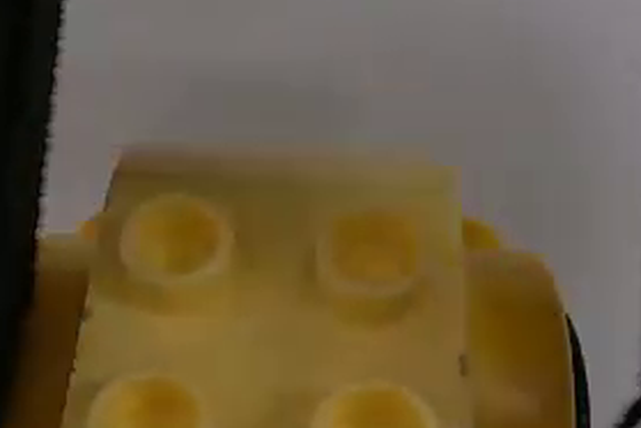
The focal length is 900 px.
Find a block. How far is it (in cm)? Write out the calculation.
Location: (265, 403)
Edge pixels: (76, 349), (464, 373)
Size in the image = √((464 - 76)² + (373 - 349)²) = 389 px
True size ≈ 3.2 cm
Distance = focal length · true size / size in the image = 900 · 3.2 / 389 = 7.4 cm
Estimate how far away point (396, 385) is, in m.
0.07
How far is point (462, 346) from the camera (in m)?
0.08
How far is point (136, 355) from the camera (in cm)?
7.5
